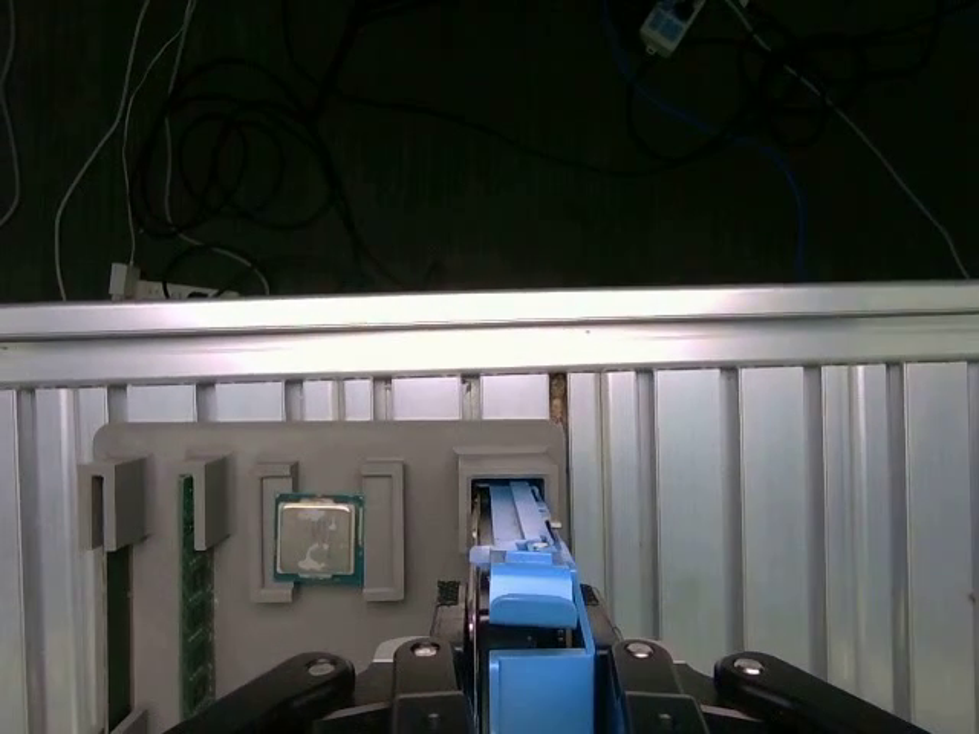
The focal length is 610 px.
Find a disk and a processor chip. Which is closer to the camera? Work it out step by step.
Disk: pixel (528, 589), depth ≈ 12.7 cm
Processor chip: pixel (318, 540), depth ≈ 25.4 cm
Depths: 12.7 < 25.4
Answer: disk
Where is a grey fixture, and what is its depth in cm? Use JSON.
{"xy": [415, 444], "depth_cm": 26.8}
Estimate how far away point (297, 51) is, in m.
1.097
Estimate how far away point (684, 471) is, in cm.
28.0
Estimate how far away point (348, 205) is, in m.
1.101
